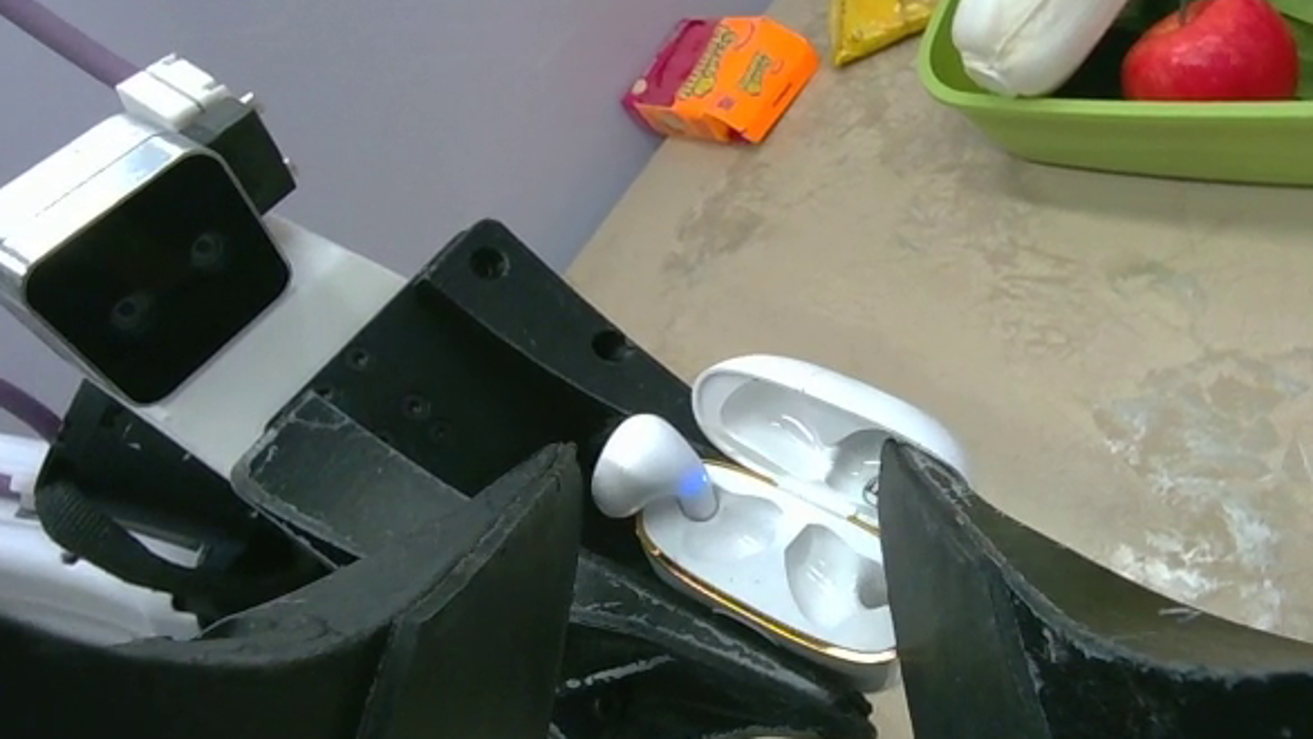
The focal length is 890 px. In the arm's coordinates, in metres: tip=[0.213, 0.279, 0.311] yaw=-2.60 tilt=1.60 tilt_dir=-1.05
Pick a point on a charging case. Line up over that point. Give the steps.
Charging case: pixel (785, 556)
Where the gripper would land: (753, 484)
Error right in the picture: about 0.003 m
Error up in the picture: about -0.013 m
Picture right, in the arm's axes = (cos(yaw), sin(yaw)) = (cos(-2.60), sin(-2.60)) = (-0.857, -0.516)
Picture up, in the arm's axes = (-sin(yaw), cos(yaw)) = (0.516, -0.857)
Move = error right * picture right + error up * picture up = 0.003 * (-0.857, -0.516) + (-0.013) * (0.516, -0.857) = (-0.009, 0.010) m
Target = tip + move = (0.213, 0.279) + (-0.009, 0.010) = (0.204, 0.289) m
Length of the move = sqrt((-0.009)^2 + 0.010^2) = 0.013 m
Lined up already (within 0.02 m)? 0.013 < 0.02, so yes
